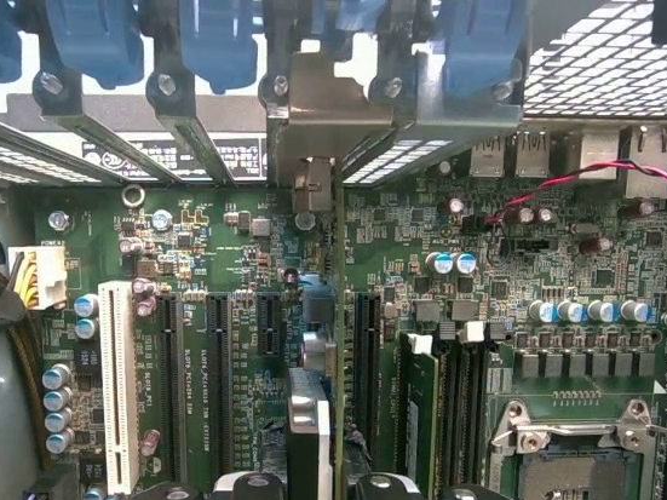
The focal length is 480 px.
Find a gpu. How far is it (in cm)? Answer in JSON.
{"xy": [309, 455], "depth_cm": 13.4}
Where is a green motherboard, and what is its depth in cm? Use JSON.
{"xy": [203, 242], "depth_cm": 19.7}
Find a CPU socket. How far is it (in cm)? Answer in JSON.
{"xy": [573, 448], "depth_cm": 21.1}
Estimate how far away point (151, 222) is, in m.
0.195
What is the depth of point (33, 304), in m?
0.172
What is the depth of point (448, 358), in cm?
20.2
